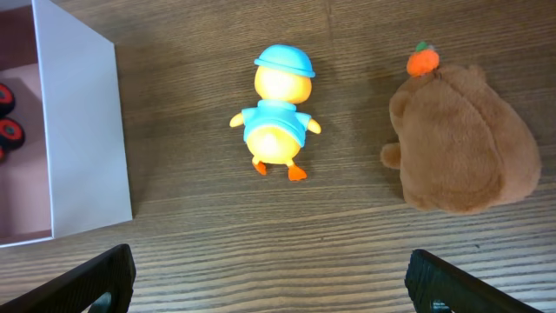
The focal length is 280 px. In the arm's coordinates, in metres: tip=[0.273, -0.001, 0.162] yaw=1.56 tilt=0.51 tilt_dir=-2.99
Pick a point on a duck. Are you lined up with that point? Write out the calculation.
Duck: pixel (279, 125)
Spot straight below the gripper: (292, 206)
Offset right in the picture ≈ -0.010 m
Offset up in the picture ≈ 0.069 m
Picture right, in the arm's axes = (cos(yaw), sin(yaw)) = (cos(1.56), sin(1.56)) = (0.011, 1.000)
Picture up, in the arm's axes = (-sin(yaw), cos(yaw)) = (-1.000, 0.011)
Move = offset right * picture right + offset up * picture up = -0.010 * (0.011, 1.000) + 0.069 * (-1.000, 0.011) = (-0.069, -0.009) m
New position = tip + move = (0.273, -0.001) + (-0.069, -0.009) = (0.204, -0.010) m
Length of the move = sqrt((-0.069)^2 + (-0.009)^2) = 0.070 m
Lined up (within 0.02 m)? 0.070 >= 0.02, so no
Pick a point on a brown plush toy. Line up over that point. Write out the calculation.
Brown plush toy: pixel (464, 156)
Spot straight below the gripper: (292, 206)
Offset right in the picture ≈ 0.112 m
Offset up in the picture ≈ 0.041 m
Picture right, in the arm's axes = (cos(yaw), sin(yaw)) = (cos(1.56), sin(1.56)) = (0.011, 1.000)
Picture up, in the arm's axes = (-sin(yaw), cos(yaw)) = (-1.000, 0.011)
Move = offset right * picture right + offset up * picture up = 0.112 * (0.011, 1.000) + 0.041 * (-1.000, 0.011) = (-0.040, 0.112) m
New position = tip + move = (0.273, -0.001) + (-0.040, 0.112) = (0.233, 0.111) m
Length of the move = sqrt((-0.040)^2 + 0.112^2) = 0.119 m
Lined up before the move (within 0.02 m)? 0.119 >= 0.02, so no
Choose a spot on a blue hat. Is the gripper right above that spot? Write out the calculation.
Blue hat: pixel (282, 57)
Spot straight below the gripper: (292, 206)
Offset right in the picture ≈ -0.007 m
Offset up in the picture ≈ 0.127 m
Picture right, in the arm's axes = (cos(yaw), sin(yaw)) = (cos(1.56), sin(1.56)) = (0.011, 1.000)
Picture up, in the arm's axes = (-sin(yaw), cos(yaw)) = (-1.000, 0.011)
Move = offset right * picture right + offset up * picture up = -0.007 * (0.011, 1.000) + 0.127 * (-1.000, 0.011) = (-0.127, -0.006) m
New position = tip + move = (0.273, -0.001) + (-0.127, -0.006) = (0.146, -0.007) m
Length of the move = sqrt((-0.127)^2 + (-0.006)^2) = 0.127 m
Lined up (within 0.02 m)? 0.127 >= 0.02, so no
